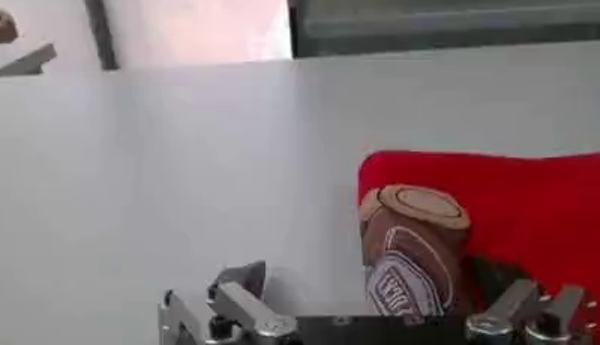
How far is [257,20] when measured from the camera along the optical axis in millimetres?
1645

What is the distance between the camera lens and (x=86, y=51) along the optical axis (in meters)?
1.784

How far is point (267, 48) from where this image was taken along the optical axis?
1.696 meters

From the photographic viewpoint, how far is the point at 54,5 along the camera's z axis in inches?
67.14

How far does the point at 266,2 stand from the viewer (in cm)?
161.0

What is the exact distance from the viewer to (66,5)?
5.581 feet

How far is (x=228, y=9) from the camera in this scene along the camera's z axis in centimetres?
163.7
